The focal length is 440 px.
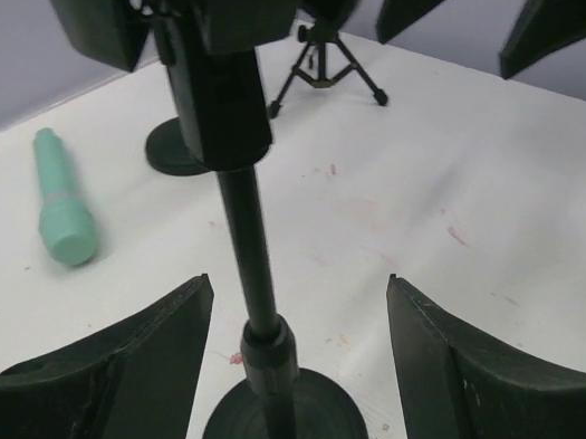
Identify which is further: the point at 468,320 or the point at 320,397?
the point at 468,320

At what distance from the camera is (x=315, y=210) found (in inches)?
17.60

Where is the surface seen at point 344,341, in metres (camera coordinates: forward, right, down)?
(0.337, 0.040, 0.095)

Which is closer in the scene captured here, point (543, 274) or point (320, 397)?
point (320, 397)

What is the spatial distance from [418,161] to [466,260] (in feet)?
0.499

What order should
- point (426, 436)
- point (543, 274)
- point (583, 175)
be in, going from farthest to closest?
point (583, 175), point (543, 274), point (426, 436)

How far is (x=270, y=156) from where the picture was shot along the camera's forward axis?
0.517 m

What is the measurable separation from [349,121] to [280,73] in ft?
0.558

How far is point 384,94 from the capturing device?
0.580m

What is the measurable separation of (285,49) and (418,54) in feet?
0.711

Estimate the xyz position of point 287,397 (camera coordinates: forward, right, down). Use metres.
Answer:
(0.225, -0.003, 0.093)

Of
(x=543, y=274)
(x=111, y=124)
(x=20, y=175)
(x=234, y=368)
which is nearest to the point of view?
(x=234, y=368)

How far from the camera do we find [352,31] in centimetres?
79.1

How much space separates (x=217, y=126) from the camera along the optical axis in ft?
0.362

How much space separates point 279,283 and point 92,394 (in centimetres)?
31.3

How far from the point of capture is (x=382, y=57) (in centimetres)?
69.8

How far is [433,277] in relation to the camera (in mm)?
377

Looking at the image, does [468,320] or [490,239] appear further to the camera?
[490,239]

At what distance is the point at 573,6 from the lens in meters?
0.196

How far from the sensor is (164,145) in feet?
1.689

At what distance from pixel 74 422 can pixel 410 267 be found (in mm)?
349

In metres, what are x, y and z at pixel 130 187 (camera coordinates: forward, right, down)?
(0.488, -0.178, -0.035)

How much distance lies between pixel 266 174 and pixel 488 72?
0.428 m
